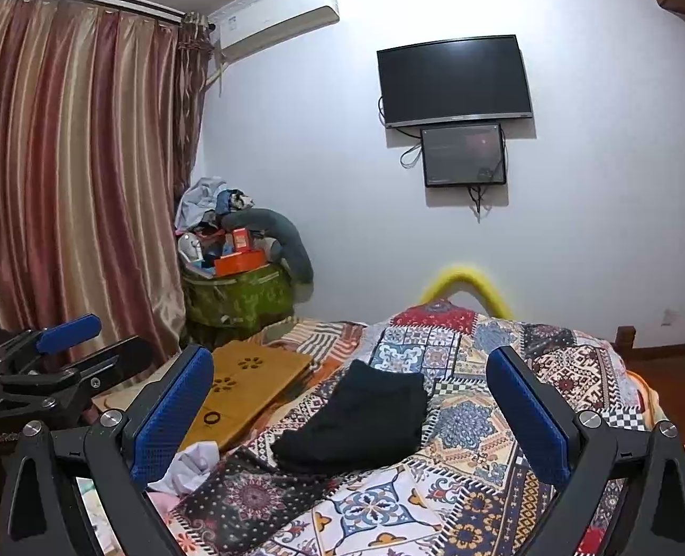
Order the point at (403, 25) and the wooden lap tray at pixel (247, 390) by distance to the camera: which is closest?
That would be the wooden lap tray at pixel (247, 390).
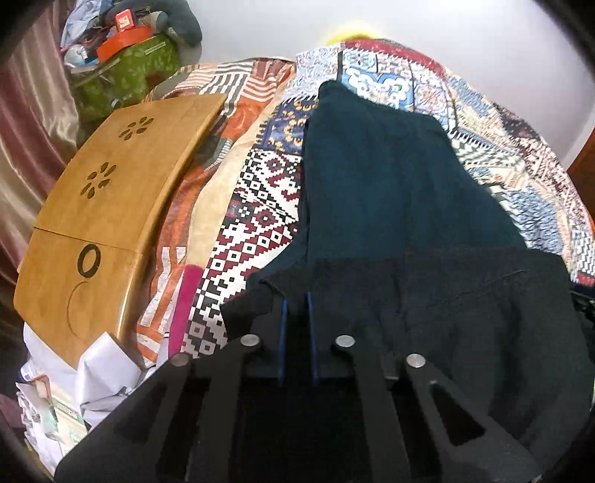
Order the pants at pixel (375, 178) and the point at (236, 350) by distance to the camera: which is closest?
That would be the point at (236, 350).
